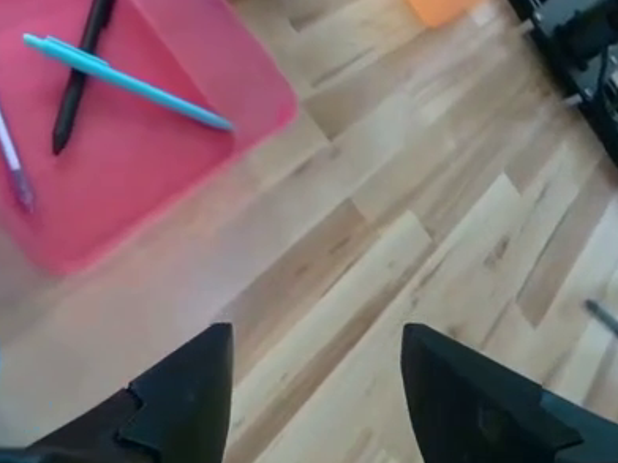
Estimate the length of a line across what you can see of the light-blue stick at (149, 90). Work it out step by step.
True span ≈ 14.3 cm
Edge pixels: (24, 35), (232, 128)
Span in pixels = √((232 - 24)² + (128 - 35)²) = 228 px
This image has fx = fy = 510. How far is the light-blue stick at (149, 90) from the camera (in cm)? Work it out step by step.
Depth = focal length × true span / span in pixels = 510 × 14.3 / 228 = 32.0 cm
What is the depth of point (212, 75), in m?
0.36
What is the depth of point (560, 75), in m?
0.63
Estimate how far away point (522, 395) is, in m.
0.07
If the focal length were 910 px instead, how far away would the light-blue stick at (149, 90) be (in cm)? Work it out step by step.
Depth = focal length × true span / span in pixels = 910 × 14.3 / 228 = 57.1 cm
